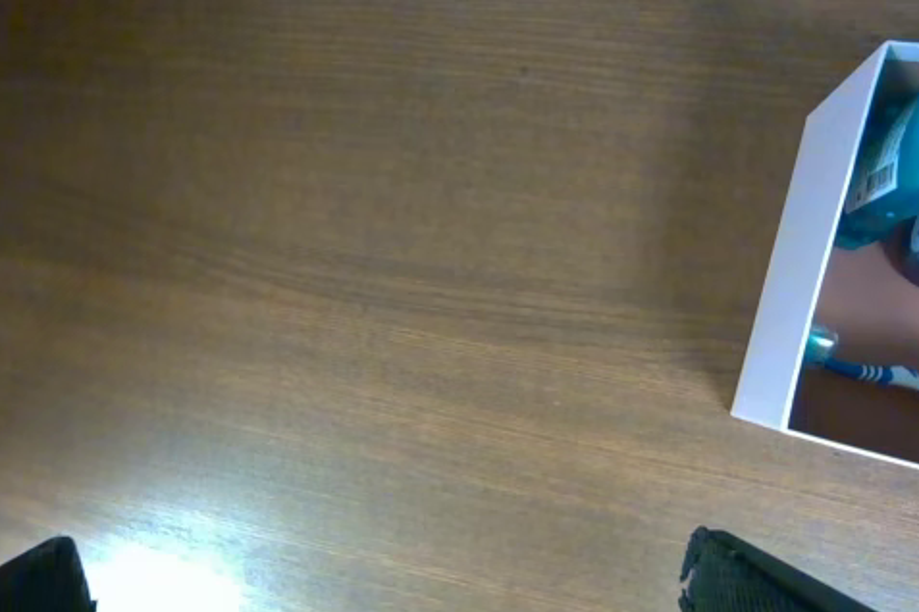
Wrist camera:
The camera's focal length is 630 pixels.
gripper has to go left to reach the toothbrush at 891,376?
nope
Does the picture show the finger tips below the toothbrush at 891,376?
yep
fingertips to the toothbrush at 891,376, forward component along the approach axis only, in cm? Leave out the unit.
24.7
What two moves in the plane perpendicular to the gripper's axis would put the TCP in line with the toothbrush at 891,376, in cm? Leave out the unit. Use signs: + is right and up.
[28.9, -10.1]
